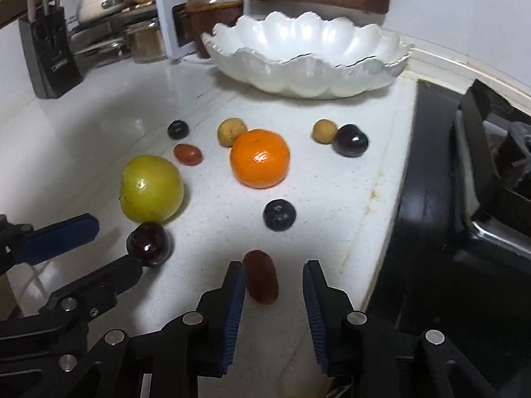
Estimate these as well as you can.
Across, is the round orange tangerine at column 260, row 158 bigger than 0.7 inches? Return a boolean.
True

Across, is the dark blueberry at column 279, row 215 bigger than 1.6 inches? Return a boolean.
False

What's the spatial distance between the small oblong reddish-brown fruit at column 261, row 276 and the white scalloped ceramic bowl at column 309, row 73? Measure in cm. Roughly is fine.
19 centimetres

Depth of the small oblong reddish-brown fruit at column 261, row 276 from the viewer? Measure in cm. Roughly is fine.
The small oblong reddish-brown fruit at column 261, row 276 sits about 14 centimetres away.

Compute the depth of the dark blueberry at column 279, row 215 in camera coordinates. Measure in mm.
About 169 millimetres.

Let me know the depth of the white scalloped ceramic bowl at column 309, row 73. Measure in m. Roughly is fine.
Maybe 0.23 metres.

